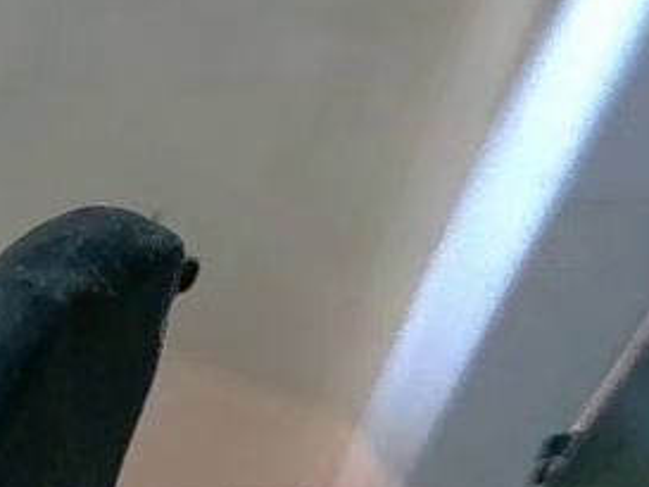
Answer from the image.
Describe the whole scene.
This is a blurry close-up of a plain grey-beige surface with a bright bluish-white band running diagonally across the right side. A dark, rounded gripper finger comes in from the left, and part of another dark shape shows at the lower right. A faint pinkish patch covers the bottom middle.

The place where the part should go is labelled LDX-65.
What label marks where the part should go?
LDX-65

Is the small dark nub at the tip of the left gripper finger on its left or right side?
The small dark nub is on the right side of the finger's tip.

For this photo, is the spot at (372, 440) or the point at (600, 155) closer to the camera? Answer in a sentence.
The point at (600, 155) is closer to the camera.

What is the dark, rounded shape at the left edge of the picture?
It looks like one of the gripper's own fingers.

